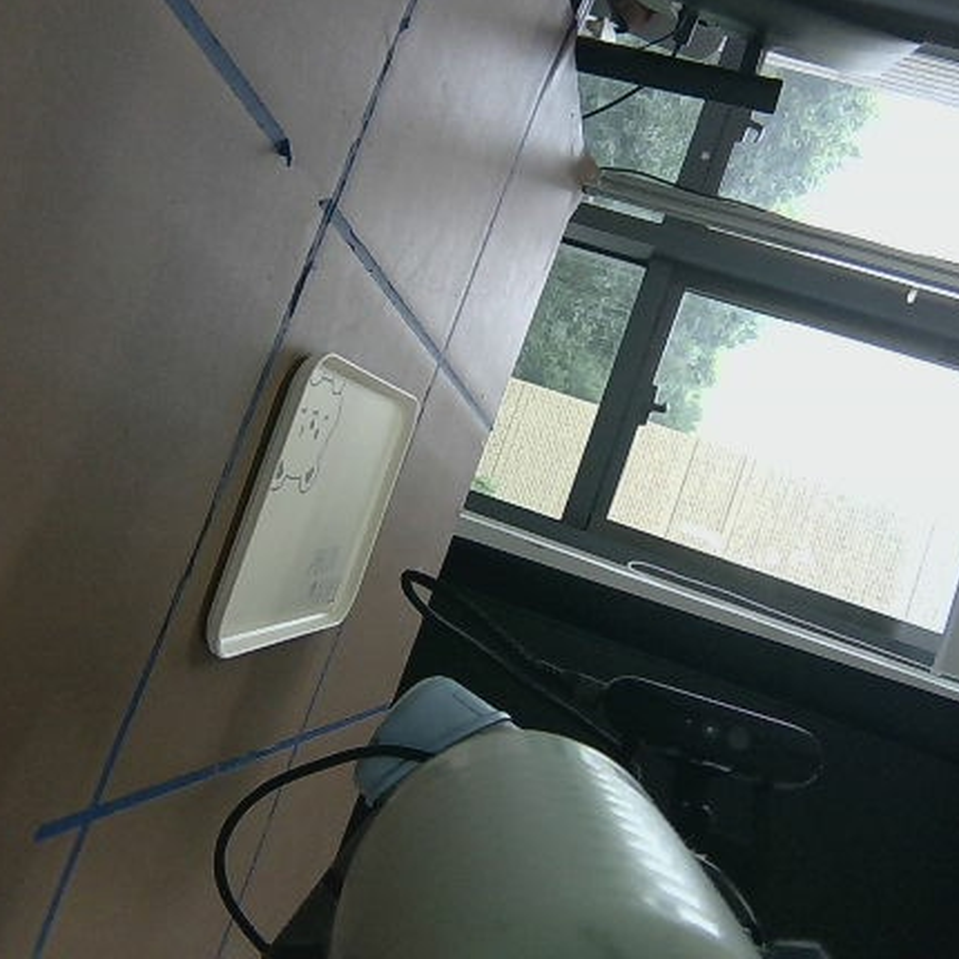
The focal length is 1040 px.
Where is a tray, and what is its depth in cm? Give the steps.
Position in the image: (344, 429)
Edge pixels: (267, 645), (364, 372)
Size in the image = √((364 − 267)² + (645 − 372)²) = 290 px
Real size ≈ 22.3 cm
Distance from the camera = focal length × real size / size in the image = 1040 × 22.3 / 290 = 80.0 cm
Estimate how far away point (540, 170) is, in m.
1.213
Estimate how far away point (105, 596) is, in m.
0.546
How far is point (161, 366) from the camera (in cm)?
52.3
